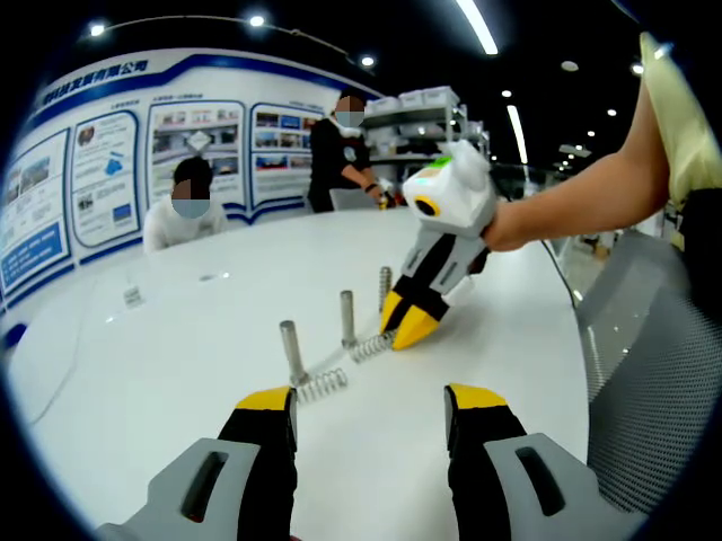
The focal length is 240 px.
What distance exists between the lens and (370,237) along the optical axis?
0.714 meters

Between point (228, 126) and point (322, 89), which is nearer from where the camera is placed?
point (228, 126)

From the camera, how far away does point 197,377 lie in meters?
0.175

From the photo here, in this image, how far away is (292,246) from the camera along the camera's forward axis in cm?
62.9

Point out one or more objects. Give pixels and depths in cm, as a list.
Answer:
- standing person [341,158]: 134.8 cm

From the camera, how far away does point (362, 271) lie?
17.29 inches

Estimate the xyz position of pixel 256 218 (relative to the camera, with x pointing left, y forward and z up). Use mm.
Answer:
(1074, 2130, 578)

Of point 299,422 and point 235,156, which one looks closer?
point 299,422

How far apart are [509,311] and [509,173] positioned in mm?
3799

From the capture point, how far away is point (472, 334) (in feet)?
0.814

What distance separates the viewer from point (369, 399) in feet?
0.561

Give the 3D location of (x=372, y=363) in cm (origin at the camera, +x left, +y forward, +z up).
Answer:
(-0.6, 21.2, -8.1)

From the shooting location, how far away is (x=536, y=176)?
9.138 feet

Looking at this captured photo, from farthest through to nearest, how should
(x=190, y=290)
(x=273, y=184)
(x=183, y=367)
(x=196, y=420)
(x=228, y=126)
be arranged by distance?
(x=273, y=184) > (x=228, y=126) > (x=190, y=290) > (x=183, y=367) > (x=196, y=420)

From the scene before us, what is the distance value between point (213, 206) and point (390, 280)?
3.919 ft

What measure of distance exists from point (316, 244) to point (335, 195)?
870mm

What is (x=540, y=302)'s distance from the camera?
0.304 metres

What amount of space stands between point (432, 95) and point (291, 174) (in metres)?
1.685
